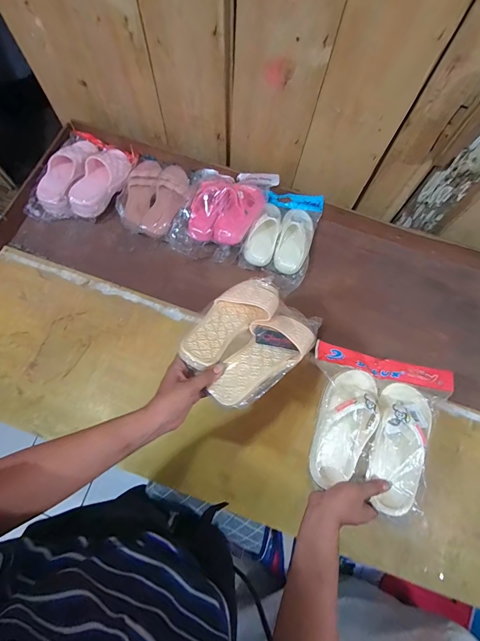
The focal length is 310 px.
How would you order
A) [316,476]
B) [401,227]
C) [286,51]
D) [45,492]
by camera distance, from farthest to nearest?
[401,227], [286,51], [316,476], [45,492]

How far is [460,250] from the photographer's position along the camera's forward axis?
0.915 meters

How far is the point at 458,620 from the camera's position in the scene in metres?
0.772

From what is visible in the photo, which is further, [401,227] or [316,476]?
[401,227]

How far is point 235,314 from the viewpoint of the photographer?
1.873 ft

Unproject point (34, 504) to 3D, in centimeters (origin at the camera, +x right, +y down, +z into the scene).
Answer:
(-23.9, 21.3, 36.5)

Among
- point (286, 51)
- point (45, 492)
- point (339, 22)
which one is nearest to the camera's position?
point (45, 492)

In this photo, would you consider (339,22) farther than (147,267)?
No

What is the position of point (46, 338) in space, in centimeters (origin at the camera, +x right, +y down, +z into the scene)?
(-47.1, 4.4, 76.4)

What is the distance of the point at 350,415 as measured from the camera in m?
0.527

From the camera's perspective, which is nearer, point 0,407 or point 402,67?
point 402,67

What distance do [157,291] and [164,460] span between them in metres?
0.436

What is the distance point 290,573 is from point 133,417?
0.996 ft

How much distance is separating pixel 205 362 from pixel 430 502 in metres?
0.640

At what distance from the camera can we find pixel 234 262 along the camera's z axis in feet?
2.733

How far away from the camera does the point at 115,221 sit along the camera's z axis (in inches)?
33.75

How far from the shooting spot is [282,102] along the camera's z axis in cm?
73.5

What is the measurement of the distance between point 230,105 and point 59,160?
1.580ft

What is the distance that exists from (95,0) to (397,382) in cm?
101.1

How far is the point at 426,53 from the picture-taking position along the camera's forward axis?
1.899 ft

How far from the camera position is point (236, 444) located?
28.29 inches

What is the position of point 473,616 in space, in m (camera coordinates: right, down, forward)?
(0.565, 0.715, 0.761)

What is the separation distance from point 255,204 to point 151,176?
30.8 cm
